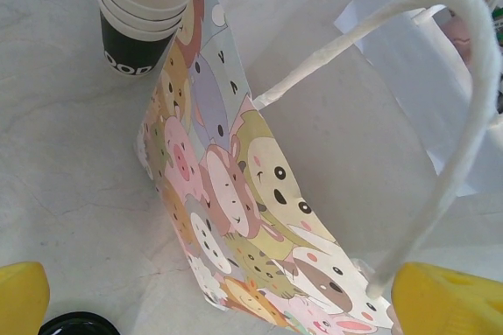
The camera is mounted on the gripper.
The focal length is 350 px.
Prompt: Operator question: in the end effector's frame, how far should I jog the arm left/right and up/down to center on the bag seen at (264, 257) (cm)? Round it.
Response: Right by 2 centimeters, down by 6 centimeters

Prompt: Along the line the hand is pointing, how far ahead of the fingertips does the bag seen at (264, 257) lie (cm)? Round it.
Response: 8 centimeters

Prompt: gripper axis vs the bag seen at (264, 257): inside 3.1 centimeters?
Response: No

